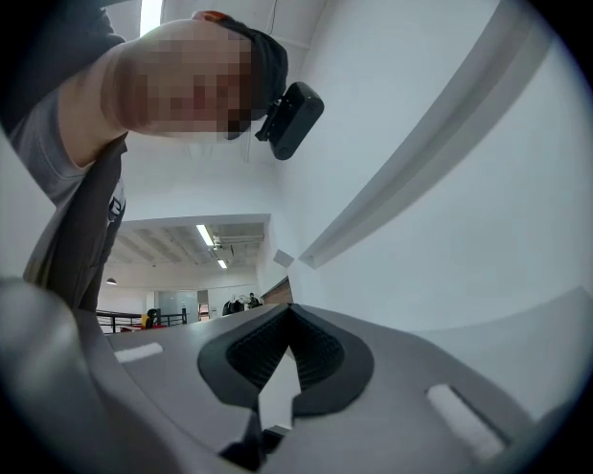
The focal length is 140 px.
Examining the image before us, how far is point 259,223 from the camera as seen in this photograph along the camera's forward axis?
152.13 inches

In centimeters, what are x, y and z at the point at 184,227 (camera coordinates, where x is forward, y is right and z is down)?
(351.4, -318.0, -26.1)

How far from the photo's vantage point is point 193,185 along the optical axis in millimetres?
1669

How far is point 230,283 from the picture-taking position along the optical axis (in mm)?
6112

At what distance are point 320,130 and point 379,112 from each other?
21.09 inches

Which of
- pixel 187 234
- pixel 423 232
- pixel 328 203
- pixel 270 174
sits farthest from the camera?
pixel 187 234

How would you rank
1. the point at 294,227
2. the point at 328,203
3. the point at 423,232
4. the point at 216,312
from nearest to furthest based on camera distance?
the point at 423,232 → the point at 328,203 → the point at 294,227 → the point at 216,312

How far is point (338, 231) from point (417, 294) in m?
0.674

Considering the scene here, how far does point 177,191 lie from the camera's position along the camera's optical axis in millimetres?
1562

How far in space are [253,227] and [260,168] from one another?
6.902 ft

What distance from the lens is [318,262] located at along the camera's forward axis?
144.6 centimetres

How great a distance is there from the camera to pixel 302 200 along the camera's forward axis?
1.315 m

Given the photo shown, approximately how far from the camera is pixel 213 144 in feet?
5.975

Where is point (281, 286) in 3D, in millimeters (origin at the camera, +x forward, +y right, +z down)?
(2992, -325, 1062)

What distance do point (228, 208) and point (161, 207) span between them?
90.1 centimetres

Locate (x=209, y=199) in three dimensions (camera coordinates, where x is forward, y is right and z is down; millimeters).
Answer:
(1661, -1116, -476)

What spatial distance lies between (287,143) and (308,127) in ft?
0.114

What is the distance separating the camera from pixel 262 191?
6.357 ft

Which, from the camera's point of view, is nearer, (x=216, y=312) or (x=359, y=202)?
(x=359, y=202)

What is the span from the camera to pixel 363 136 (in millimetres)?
589

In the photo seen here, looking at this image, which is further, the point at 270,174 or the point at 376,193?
the point at 270,174

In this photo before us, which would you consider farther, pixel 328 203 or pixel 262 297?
pixel 262 297

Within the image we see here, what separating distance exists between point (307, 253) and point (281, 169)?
120.2 centimetres
